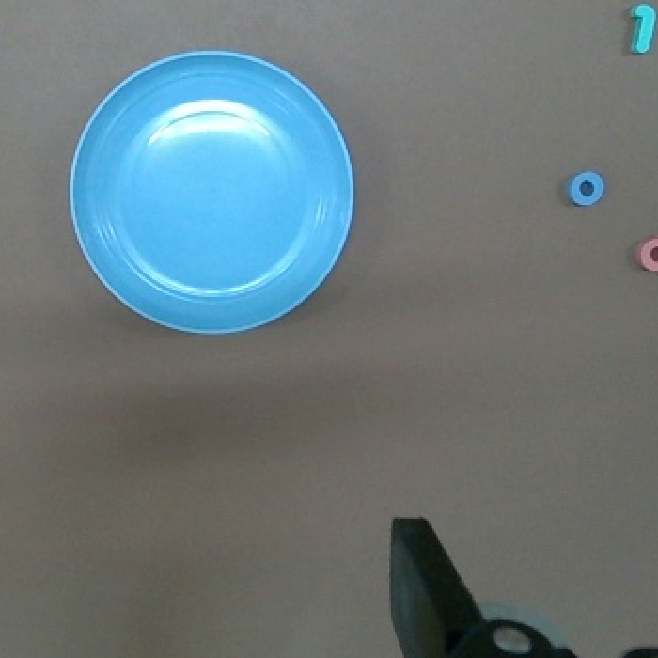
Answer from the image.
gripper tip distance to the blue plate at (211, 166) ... 0.381 metres.
